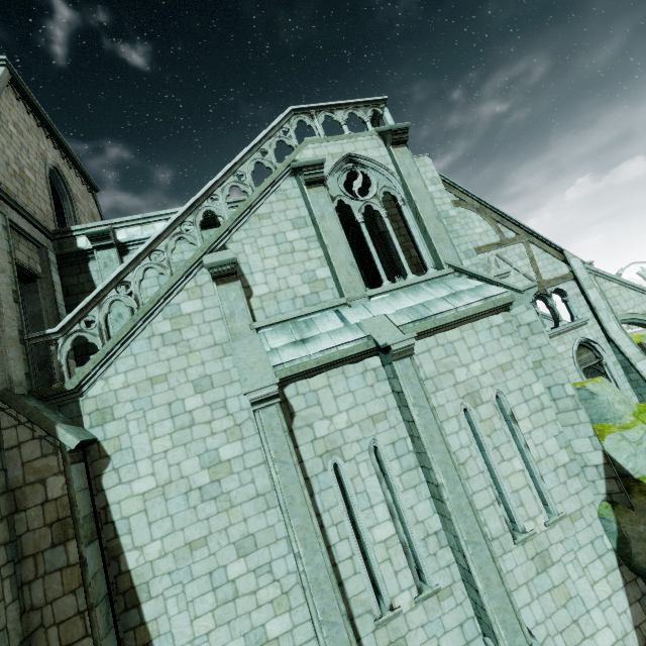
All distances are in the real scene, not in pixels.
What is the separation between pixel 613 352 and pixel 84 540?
63.2ft

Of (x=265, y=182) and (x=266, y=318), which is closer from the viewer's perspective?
(x=266, y=318)

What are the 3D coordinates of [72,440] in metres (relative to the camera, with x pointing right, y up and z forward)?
(-4.90, -2.30, 6.30)

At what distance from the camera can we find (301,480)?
20.0 feet

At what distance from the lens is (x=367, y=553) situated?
658 cm

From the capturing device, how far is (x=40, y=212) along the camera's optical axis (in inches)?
414

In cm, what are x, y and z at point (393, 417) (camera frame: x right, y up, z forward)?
(160, -215, 735)

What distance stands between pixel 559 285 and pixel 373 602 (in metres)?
14.7

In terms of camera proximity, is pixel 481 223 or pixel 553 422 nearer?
pixel 553 422

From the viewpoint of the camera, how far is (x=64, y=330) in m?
7.38

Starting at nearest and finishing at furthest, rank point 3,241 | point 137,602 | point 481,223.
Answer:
1. point 137,602
2. point 3,241
3. point 481,223

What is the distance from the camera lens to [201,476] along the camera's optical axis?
7.21m

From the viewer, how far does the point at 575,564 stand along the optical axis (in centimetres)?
721

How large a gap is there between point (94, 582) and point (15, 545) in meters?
1.52

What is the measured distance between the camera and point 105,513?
6.71 meters

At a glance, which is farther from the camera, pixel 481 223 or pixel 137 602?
pixel 481 223

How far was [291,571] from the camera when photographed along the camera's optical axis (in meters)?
7.05

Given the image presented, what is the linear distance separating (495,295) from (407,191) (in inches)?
163

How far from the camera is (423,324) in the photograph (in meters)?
7.89

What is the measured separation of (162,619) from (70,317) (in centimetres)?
662

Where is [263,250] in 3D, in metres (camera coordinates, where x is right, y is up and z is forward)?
(-1.64, 2.00, 8.95)

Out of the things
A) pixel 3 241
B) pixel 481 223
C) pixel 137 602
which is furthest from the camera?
pixel 481 223

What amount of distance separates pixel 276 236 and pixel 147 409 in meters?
5.45
